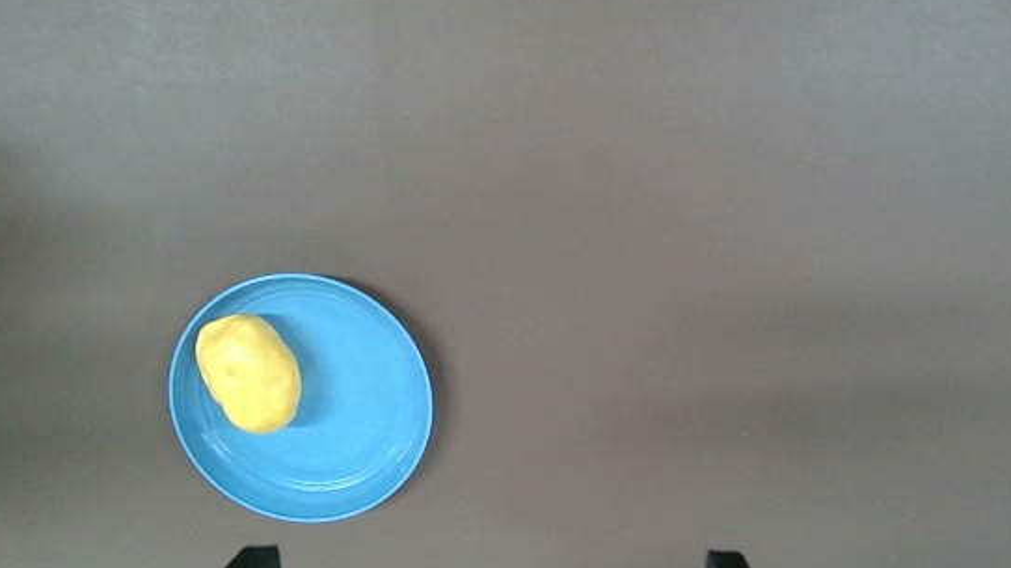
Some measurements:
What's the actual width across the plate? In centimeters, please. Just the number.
19.7

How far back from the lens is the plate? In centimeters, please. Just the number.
56.8

